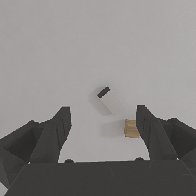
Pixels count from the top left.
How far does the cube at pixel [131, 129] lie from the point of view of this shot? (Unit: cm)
It's about 24.9 cm away.
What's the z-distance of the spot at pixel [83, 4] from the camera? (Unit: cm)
Somewhere near 24.4 cm.
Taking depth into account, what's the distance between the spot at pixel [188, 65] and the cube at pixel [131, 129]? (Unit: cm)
They're about 15.7 cm apart.
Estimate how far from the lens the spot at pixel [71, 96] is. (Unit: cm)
Estimated at 27.4 cm.
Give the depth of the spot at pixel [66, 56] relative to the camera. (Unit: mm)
That's 261 mm.
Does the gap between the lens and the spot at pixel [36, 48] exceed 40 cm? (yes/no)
no
